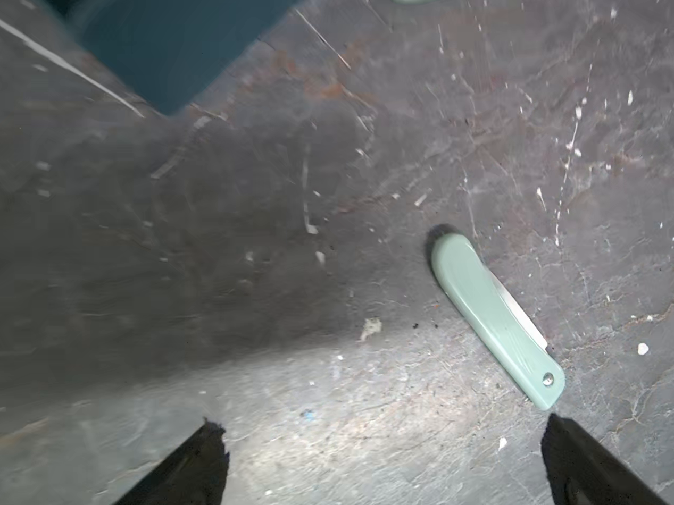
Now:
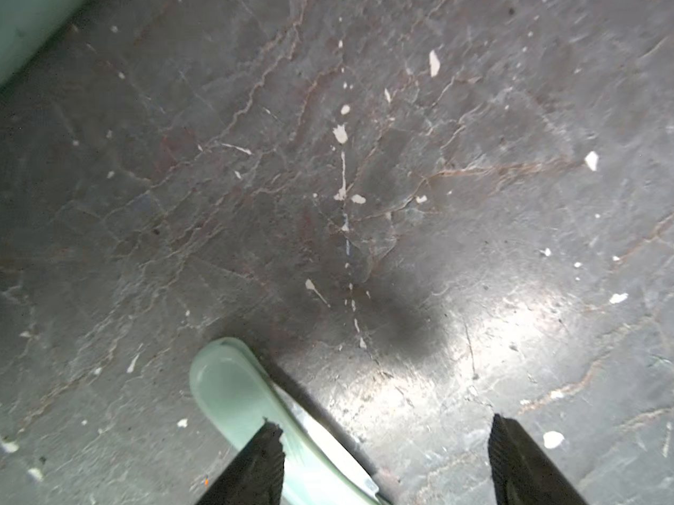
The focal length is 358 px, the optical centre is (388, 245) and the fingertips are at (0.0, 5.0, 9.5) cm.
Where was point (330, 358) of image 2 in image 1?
[536, 244]
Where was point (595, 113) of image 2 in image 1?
out of view
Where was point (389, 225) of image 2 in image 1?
[589, 174]
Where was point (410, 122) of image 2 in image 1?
[613, 122]
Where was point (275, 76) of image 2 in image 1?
[556, 67]
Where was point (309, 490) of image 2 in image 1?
[508, 335]
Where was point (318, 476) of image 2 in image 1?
[514, 326]
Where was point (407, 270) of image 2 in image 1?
[591, 205]
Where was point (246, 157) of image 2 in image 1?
[528, 102]
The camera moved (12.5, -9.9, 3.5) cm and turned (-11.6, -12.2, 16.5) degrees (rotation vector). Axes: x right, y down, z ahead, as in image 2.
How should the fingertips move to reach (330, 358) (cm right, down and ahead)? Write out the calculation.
Match in image 1: (536, 244)
Lens distortion: small
Without the rotation = (536, 244) rotated by (11.6, 12.2, -16.5) degrees = (623, 105)
Parallax in x = 623 − 330 = 293 px
Pixels from centre = 623 − 388 = 235 px
Depth = (focal length × move right − pixels from centre × move ahead) / parallax = (358 × 12.5 − 235 × 3.5) / 293 = (4475 − 822.5) / 293 = 3652.5 / 293 = 12.5 cm
Right of the camera ≈ -2.0 cm
Down from the camera ≈ 3.7 cm
From the fingertips = (right, down, depth) − fingertips = (-2.0, 3.7, 12.5) − (0.0, 5.0, 9.5) = (-2.0, -1.3, 3.0) cm
Would the fingertips close on that exact spot? no
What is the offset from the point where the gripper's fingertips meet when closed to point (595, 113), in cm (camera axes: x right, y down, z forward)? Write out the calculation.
Match in image 1: out of view, so can't triangulate
Depth by eye ≈ 11.7 cm
Right of the camera ≈ 6.8 cm
Down from the camera ≈ -4.0 cm
From the fingertips = (right, down, depth) − fingertips = (6.8, -4.0, 11.7) − (0.0, 5.0, 9.5) = (6.8, -9.0, 2.2) cm
Would the fingertips close on that exact spot? no
